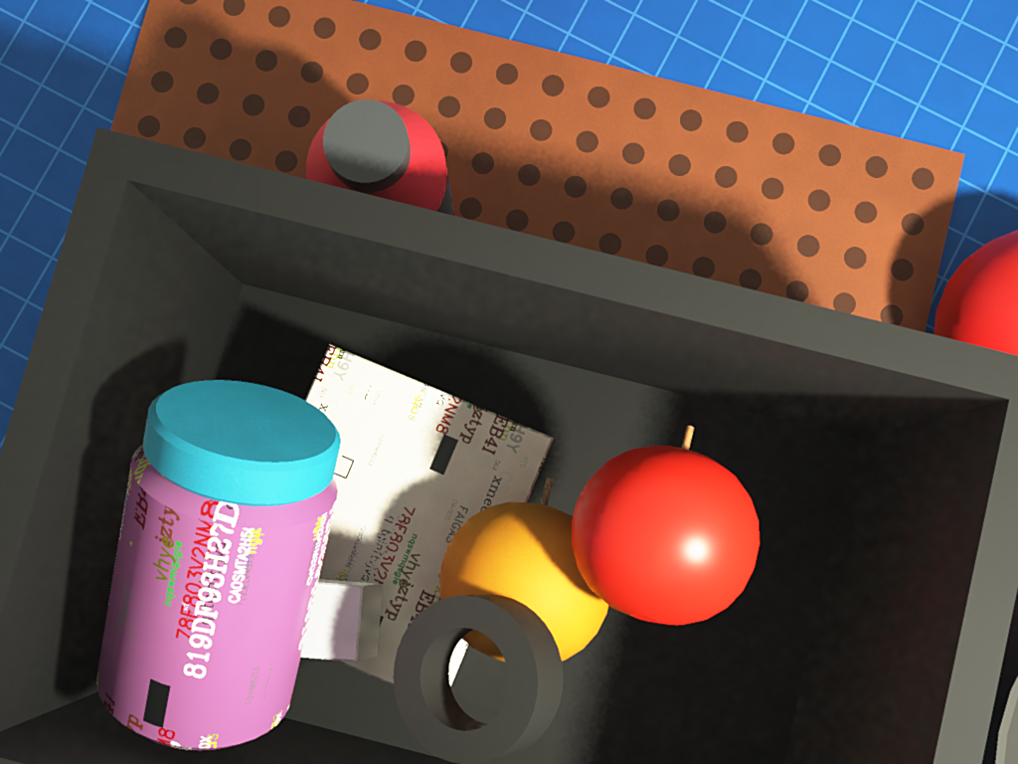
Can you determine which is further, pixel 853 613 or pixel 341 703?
pixel 341 703

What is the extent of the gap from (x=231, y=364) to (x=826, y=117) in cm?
28.4

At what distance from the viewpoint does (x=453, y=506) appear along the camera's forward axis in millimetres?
479

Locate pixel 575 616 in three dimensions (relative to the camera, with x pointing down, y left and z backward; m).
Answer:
(0.079, -0.022, -0.426)

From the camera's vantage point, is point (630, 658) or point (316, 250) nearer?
point (316, 250)

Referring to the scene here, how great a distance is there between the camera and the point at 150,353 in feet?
1.469

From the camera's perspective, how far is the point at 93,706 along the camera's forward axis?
1.508ft

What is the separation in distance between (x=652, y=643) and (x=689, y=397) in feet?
0.345

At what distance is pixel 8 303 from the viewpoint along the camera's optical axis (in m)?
0.554

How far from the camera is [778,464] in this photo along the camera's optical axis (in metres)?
0.541

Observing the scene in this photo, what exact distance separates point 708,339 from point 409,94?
8.81 inches

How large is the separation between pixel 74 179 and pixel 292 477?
25.4cm

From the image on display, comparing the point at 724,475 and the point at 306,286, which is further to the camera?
the point at 306,286

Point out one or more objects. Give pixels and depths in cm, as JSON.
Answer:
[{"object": "jar", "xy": [217, 563], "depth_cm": 37.6}]

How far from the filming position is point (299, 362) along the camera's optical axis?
1.791 ft

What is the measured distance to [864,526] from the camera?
49.6 centimetres

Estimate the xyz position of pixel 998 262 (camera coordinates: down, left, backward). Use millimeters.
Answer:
(-47, -191, -493)

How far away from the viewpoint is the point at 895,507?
0.462 m
